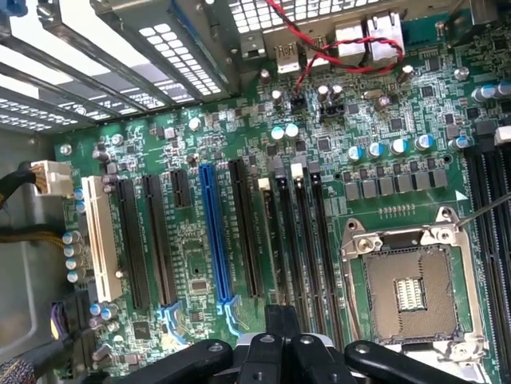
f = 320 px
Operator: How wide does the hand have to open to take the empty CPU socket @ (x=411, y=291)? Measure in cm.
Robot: 5 cm
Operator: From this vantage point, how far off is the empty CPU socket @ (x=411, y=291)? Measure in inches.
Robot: 8 in
